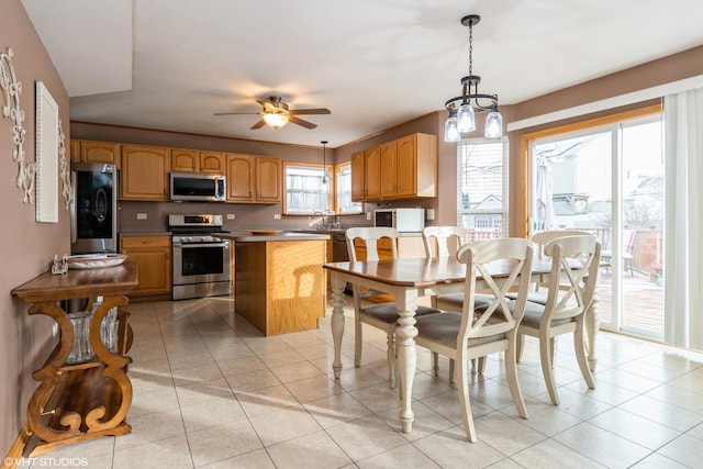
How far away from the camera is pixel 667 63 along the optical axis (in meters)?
3.19

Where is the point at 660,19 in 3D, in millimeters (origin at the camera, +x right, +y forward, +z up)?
(2130, 2617, 1483)

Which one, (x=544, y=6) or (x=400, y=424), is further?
(x=544, y=6)

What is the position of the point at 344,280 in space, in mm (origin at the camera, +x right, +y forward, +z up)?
(-47, 2490, -302)

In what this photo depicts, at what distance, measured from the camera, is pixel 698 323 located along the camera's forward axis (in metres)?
3.03

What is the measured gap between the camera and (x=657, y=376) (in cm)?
256

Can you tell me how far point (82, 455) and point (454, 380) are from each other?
2.02 m

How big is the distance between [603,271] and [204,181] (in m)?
5.07

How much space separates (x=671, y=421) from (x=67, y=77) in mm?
4676

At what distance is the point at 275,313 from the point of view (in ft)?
11.5

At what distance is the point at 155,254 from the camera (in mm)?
5012

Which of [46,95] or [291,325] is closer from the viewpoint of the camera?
[46,95]

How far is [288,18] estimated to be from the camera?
2592 mm

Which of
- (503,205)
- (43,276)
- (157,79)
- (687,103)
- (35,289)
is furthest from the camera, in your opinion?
(503,205)

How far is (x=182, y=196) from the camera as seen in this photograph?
537cm

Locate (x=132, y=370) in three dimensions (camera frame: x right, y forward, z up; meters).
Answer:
(-1.55, 2.68, -0.96)

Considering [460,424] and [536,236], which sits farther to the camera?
[536,236]

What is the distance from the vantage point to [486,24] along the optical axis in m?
2.68

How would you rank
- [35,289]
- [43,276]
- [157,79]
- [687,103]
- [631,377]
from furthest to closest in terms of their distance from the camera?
[157,79], [687,103], [631,377], [43,276], [35,289]

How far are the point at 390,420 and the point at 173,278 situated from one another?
399 cm

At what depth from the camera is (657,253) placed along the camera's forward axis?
3396mm

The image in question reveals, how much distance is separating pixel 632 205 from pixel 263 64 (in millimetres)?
3630

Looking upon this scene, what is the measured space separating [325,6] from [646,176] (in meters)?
3.16
